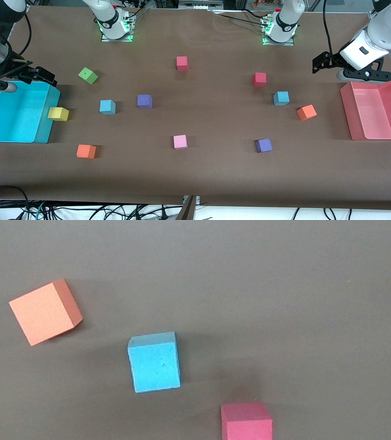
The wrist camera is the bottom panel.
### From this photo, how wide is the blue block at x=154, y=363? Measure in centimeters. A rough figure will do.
Close to 6 cm.

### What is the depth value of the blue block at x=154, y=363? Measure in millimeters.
524 mm.

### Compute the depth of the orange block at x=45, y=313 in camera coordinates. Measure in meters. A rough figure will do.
Estimated at 0.52 m.

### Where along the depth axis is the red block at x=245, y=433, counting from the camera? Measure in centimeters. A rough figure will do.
55 cm from the camera.

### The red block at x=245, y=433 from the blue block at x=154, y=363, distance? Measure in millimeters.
I get 151 mm.

